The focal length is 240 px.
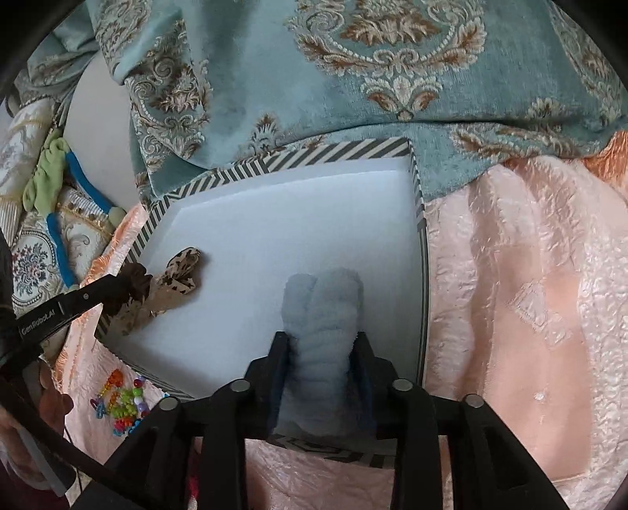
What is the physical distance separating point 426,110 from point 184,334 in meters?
0.320

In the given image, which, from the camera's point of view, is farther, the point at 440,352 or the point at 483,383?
the point at 440,352

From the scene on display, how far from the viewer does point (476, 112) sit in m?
0.163

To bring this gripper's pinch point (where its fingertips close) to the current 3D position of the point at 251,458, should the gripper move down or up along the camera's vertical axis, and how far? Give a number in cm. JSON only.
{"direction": "down", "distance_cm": 8.0}

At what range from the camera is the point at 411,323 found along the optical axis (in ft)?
0.429

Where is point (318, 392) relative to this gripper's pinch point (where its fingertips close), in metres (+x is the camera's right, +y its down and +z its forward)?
(0.000, 0.011, -0.035)

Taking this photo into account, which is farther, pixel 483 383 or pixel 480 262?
pixel 480 262

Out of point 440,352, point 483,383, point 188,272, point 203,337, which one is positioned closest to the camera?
point 483,383

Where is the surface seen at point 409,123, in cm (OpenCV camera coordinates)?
(9.8, -16.3, 20.2)

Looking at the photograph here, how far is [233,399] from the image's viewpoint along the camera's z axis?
67 mm

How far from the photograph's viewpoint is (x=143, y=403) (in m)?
0.167

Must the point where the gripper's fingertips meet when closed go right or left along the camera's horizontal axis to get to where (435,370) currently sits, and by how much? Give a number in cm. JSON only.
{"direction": "right", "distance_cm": 6.5}

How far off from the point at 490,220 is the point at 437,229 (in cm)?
4.2

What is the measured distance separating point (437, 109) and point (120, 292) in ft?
1.151

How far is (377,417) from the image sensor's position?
2.52 inches

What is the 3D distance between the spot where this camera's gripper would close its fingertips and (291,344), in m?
0.022

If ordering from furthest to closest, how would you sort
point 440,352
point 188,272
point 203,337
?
point 188,272
point 203,337
point 440,352

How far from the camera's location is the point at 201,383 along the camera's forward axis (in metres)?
0.159

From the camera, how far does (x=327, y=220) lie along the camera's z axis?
19.8 cm

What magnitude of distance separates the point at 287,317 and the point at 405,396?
0.239ft

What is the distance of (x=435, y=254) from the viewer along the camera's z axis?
0.502 feet

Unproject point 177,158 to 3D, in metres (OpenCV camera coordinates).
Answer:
(-0.232, -0.200, 0.318)

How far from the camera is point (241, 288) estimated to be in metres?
0.193

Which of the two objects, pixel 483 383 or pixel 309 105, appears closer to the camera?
pixel 483 383

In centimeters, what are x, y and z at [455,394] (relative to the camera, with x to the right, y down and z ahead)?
(7.5, 6.2, 10.3)

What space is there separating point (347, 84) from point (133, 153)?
392 mm

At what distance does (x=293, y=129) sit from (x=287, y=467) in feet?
1.026
